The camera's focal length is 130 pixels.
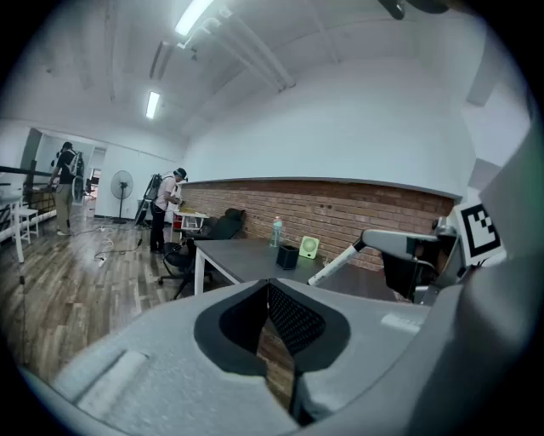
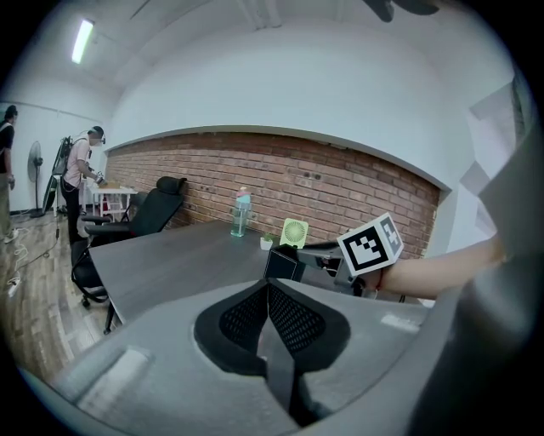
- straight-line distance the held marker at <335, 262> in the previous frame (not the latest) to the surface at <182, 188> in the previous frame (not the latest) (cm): 501.8
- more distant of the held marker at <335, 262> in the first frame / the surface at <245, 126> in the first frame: surface at <245, 126> in the first frame
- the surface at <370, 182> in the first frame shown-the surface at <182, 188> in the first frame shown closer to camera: surface at <370, 182> in the first frame shown
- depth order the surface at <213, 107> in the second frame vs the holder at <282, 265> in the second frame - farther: surface at <213, 107> in the second frame
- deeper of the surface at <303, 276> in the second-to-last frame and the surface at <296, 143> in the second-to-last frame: surface at <296, 143> in the second-to-last frame
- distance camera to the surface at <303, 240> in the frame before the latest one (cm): 105.8
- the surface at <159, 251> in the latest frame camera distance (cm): 36.7
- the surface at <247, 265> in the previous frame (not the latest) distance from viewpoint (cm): 64.5
